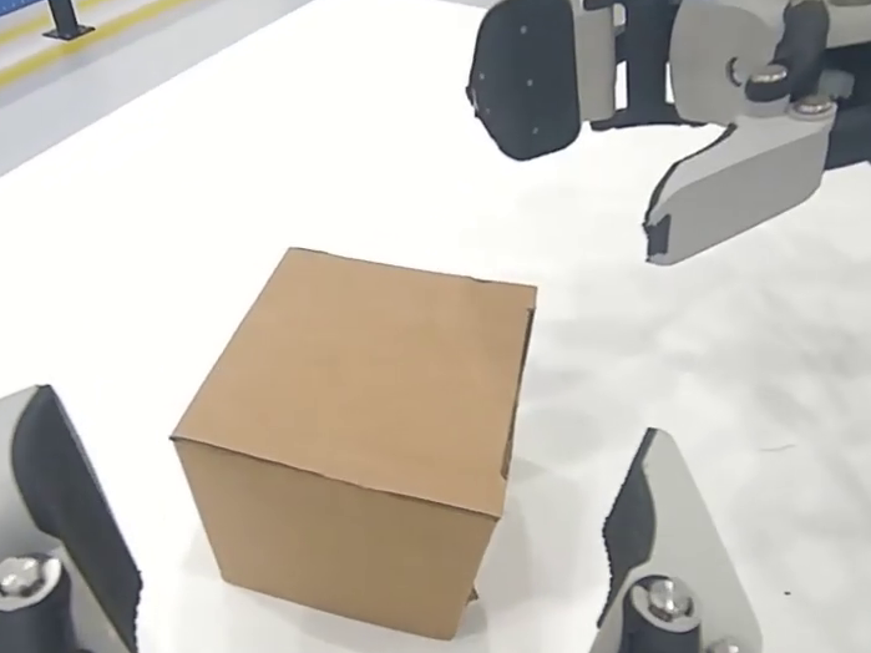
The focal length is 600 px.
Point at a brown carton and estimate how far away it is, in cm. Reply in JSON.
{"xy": [345, 436], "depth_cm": 14.3}
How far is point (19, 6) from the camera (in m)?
1.919
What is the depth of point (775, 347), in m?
0.281
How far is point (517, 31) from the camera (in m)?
0.203
